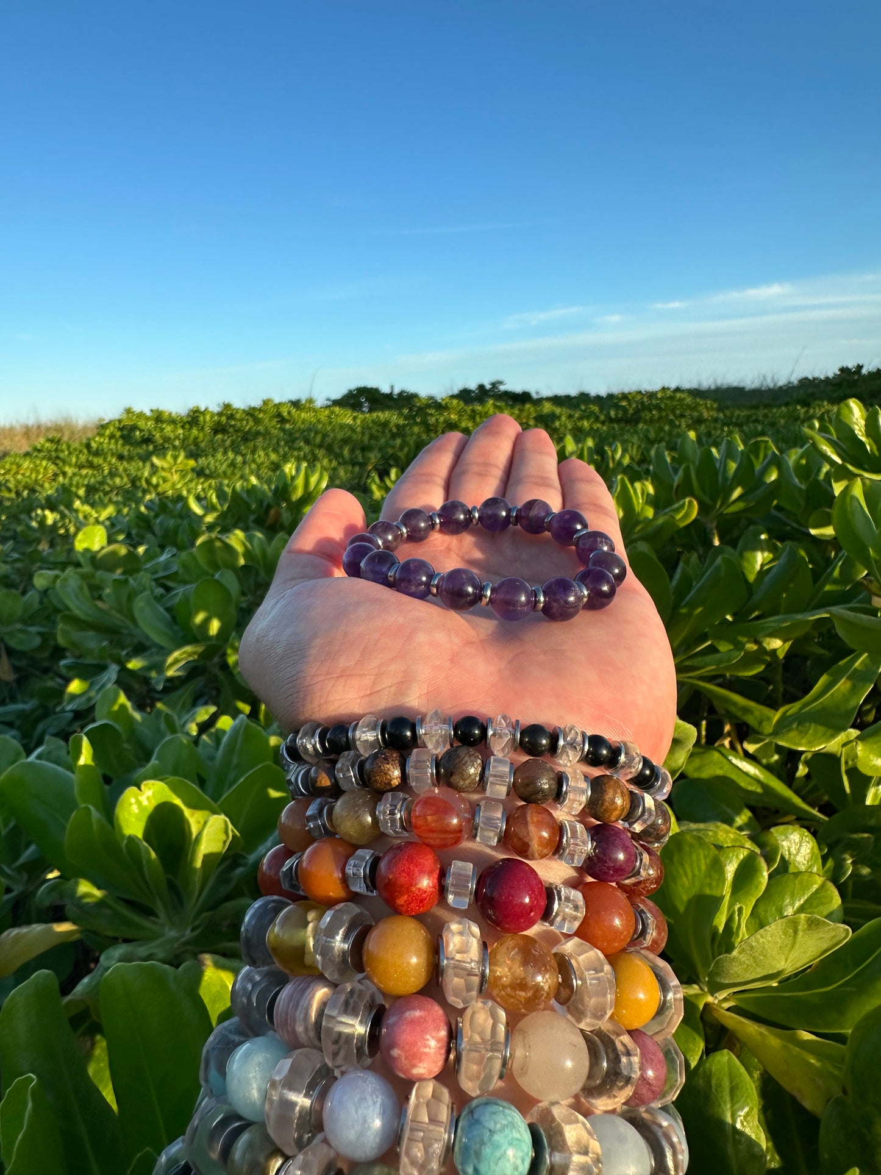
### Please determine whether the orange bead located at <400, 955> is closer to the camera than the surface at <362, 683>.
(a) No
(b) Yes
(b)

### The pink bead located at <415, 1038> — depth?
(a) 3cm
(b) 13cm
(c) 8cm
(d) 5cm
(b)

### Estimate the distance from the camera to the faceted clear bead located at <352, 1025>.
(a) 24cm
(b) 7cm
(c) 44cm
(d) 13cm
(d)

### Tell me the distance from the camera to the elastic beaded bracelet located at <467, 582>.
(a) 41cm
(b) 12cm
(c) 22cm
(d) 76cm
(c)

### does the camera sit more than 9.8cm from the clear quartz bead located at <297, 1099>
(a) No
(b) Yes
(b)

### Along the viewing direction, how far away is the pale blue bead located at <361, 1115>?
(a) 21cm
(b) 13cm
(b)

